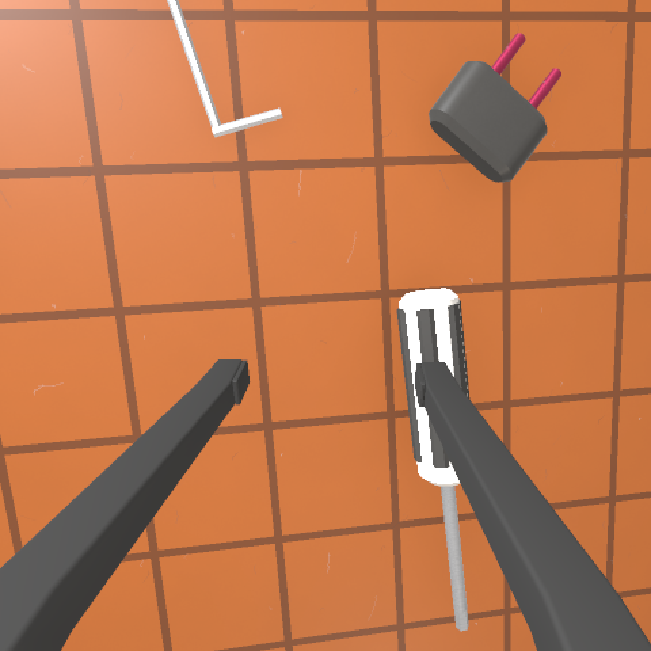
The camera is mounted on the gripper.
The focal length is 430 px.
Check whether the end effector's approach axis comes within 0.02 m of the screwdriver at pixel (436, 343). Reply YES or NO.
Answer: NO
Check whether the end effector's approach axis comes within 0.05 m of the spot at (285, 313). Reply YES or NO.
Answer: YES
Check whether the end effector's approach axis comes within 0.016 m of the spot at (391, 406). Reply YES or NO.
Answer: NO
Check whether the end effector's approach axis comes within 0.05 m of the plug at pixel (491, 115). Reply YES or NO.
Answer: NO
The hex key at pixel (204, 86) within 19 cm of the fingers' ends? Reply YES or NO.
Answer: YES
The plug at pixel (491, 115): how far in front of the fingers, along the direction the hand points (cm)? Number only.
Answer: 3.7
